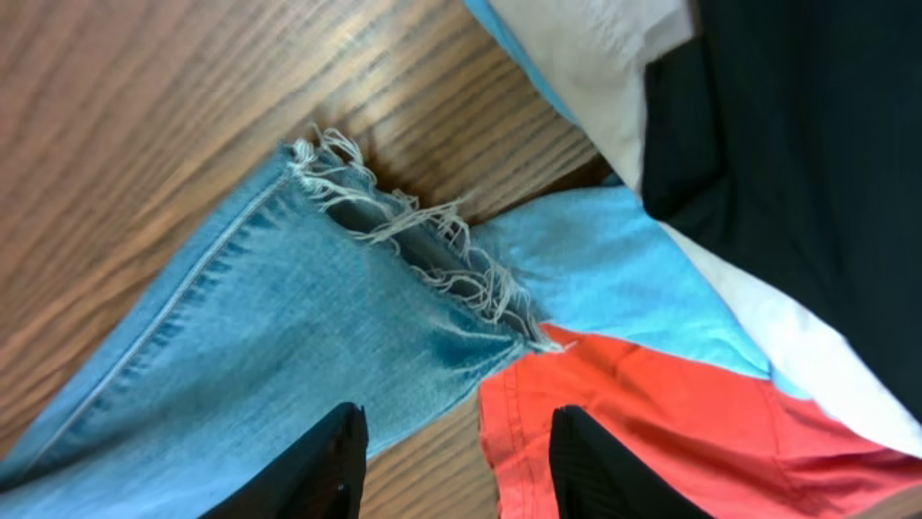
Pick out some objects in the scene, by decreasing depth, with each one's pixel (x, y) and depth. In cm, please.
1. red cloth: [735, 446]; 24.9 cm
2. blue denim jeans: [313, 289]; 19.6 cm
3. light blue cloth: [592, 260]; 19.0 cm

